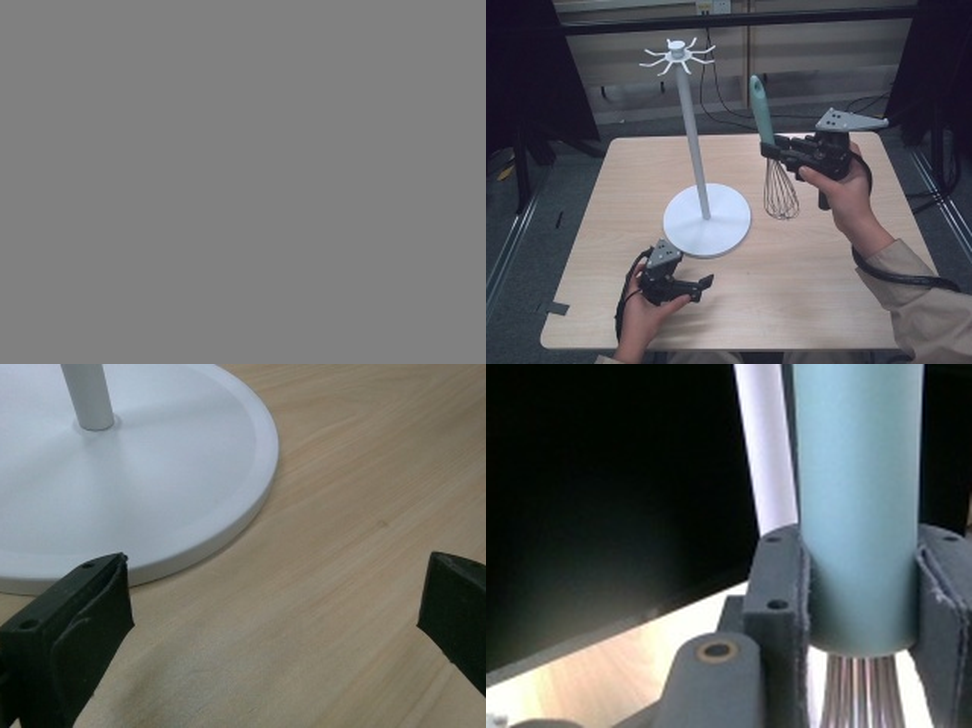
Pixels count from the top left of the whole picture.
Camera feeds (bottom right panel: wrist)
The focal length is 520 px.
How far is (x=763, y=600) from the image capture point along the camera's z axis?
3.12 inches

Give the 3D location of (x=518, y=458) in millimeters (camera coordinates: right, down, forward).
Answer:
(-459, -196, 1226)

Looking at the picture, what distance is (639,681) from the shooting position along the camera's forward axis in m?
0.512

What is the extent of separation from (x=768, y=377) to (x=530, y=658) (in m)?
1.397

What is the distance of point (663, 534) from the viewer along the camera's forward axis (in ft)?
4.808

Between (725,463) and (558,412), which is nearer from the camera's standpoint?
(558,412)

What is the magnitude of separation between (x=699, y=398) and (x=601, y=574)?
0.528 meters

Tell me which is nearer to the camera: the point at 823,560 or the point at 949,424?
the point at 823,560

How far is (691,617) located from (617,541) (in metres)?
0.870

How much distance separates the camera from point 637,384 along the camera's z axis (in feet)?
4.158

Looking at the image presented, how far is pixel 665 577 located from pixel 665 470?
1.043 ft

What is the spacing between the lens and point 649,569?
1491 millimetres

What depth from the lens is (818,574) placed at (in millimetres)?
94

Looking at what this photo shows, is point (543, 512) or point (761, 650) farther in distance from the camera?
point (543, 512)

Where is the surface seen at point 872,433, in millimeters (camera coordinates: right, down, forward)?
(24, -19, 85)

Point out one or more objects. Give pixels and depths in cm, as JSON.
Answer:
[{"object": "teal handle", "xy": [859, 443], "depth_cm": 8.5}]

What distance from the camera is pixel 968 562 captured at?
0.085 metres

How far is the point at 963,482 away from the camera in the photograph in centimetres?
132.3
